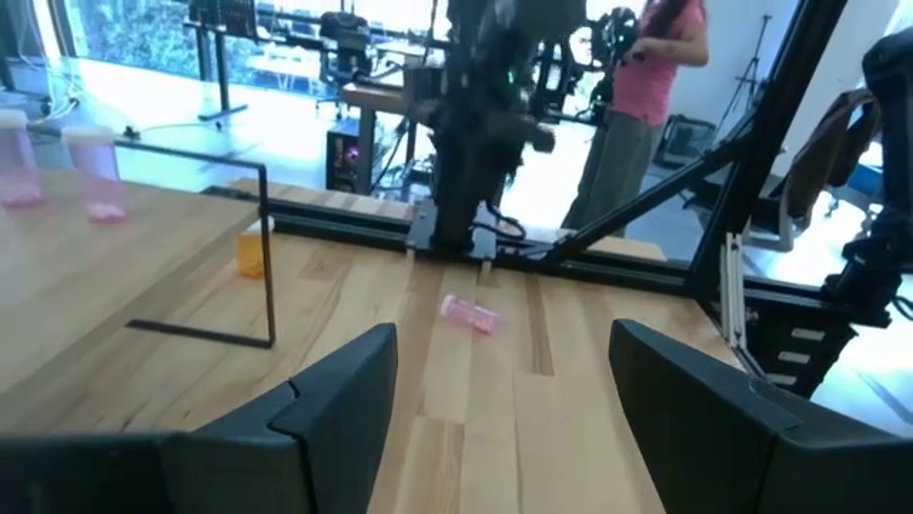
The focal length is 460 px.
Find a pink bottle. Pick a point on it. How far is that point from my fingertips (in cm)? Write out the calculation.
Where the fingertips would meet: pixel (504, 342), depth ≈ 11.0 cm
Pink bottle: pixel (90, 140), depth ≈ 28.7 cm
Ahead = object depth − fingertip depth = 28.7 − 11.0 = 17.7 cm
Right of the fingertips ≈ -24.3 cm
Down from the fingertips ≈ -9.5 cm
Distance = √(ahead² + right² + down²) = √(17.7² + (-24.3)² + (-9.5)²) = 31.5 cm
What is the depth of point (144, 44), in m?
3.990
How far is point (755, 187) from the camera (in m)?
0.575
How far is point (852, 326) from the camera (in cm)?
66.1
